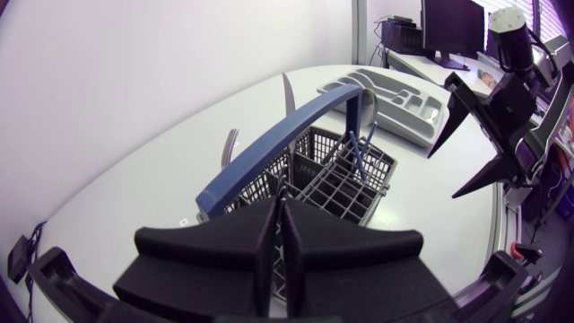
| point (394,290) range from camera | 3.0 centimeters |
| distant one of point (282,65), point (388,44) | point (388,44) |
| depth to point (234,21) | 62.8 centimeters |
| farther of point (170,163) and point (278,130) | point (170,163) |
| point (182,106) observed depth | 63.2 centimeters |
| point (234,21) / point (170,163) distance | 53.4 centimeters |
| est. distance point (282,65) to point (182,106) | 49.4 centimeters |
